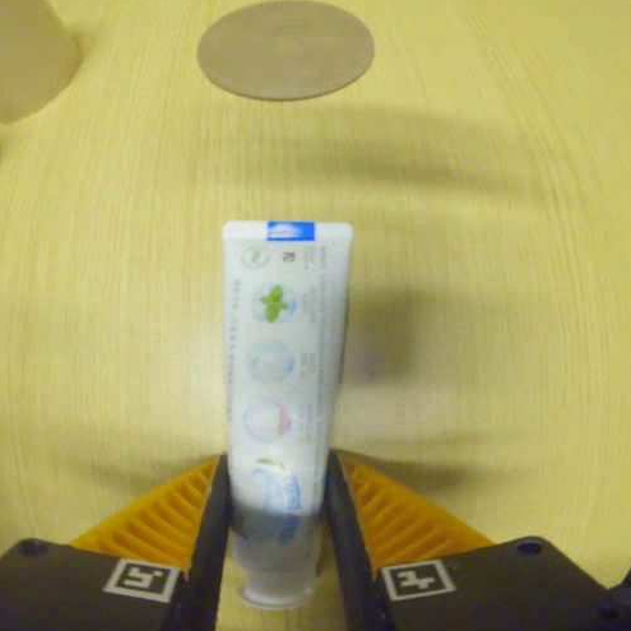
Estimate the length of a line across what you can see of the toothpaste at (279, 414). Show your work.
True size ≈ 3.0 cm
Edge pixels: (227, 414), (332, 414)
Size in pixels = 332 − 227 = 105 px
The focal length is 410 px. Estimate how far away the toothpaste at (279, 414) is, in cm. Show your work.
Depth = focal length × true size / size in pixels = 410 × 3.0 / 105 = 11.7 cm
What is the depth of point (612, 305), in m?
0.143
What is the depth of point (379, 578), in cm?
6.3
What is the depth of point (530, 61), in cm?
17.9
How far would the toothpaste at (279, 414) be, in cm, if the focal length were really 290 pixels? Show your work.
Depth = focal length × true size / size in pixels = 290 × 3.0 / 105 = 8.3 cm
